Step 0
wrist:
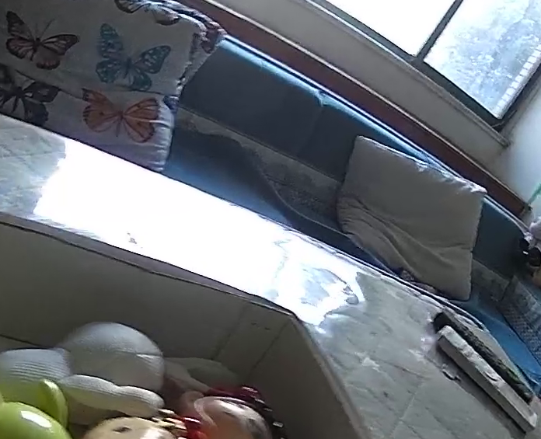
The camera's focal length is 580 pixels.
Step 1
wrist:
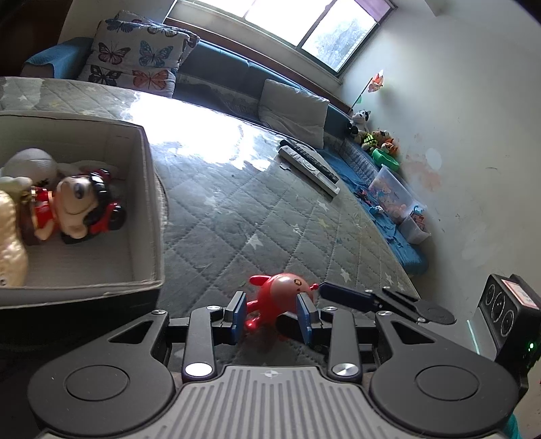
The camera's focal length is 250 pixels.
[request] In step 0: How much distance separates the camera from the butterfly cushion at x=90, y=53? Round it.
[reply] around 1.5 metres
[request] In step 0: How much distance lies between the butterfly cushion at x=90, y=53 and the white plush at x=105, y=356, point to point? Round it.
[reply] around 1.4 metres
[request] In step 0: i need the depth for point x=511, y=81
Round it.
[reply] around 3.1 metres
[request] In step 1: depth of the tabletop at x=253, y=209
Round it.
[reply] around 0.3 metres
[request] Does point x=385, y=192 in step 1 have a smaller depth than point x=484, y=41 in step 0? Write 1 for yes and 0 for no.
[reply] 1
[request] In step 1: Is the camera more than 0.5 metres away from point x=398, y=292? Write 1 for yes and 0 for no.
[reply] 0
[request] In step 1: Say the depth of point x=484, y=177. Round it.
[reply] around 1.3 metres
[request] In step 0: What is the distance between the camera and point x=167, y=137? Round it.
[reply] around 1.6 metres
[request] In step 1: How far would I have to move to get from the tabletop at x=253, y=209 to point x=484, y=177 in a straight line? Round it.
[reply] around 1.9 metres
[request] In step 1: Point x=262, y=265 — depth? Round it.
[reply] around 0.3 metres
